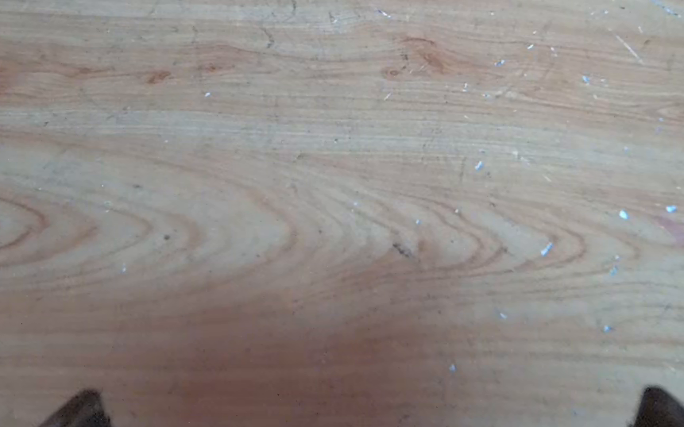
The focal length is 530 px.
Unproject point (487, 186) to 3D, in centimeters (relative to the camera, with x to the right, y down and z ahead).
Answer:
(5.5, -1.0, 19.8)

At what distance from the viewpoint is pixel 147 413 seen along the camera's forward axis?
0.547 feet

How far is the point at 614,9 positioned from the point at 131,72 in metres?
0.223

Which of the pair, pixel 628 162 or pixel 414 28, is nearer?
pixel 628 162

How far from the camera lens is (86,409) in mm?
100

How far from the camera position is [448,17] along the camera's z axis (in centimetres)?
23.7

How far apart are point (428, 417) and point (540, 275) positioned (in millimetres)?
57

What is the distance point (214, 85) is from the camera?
0.721 feet

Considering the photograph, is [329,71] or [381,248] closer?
[381,248]

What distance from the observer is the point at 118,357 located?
6.85 inches

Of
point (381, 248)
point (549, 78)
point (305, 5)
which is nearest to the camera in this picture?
point (381, 248)

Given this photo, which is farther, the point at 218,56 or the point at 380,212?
the point at 218,56

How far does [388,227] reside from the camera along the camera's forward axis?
0.191 m

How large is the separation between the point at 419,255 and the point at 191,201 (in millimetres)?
82

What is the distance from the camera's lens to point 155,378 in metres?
0.171

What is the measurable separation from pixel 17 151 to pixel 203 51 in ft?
0.258

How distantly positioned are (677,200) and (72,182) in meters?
0.222

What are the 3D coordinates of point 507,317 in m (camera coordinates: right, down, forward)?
(0.053, 0.030, 0.177)

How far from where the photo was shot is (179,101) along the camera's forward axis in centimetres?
21.6

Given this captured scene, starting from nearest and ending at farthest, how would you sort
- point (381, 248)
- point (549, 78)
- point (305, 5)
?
1. point (381, 248)
2. point (549, 78)
3. point (305, 5)

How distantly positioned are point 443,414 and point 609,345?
57mm

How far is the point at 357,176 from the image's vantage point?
0.657 ft

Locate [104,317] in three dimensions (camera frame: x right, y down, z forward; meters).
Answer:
(-0.074, 0.028, 0.179)
